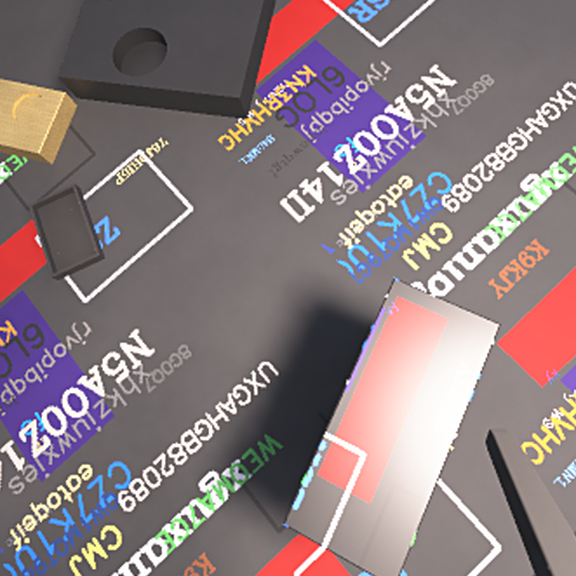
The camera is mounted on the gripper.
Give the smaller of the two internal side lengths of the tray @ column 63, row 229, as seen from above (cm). 3.7 cm
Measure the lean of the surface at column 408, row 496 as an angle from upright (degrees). 90°
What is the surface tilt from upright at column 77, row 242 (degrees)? 90°
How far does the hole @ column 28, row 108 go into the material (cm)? 0.3 cm
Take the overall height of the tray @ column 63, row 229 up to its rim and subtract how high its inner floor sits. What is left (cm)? 0.8 cm
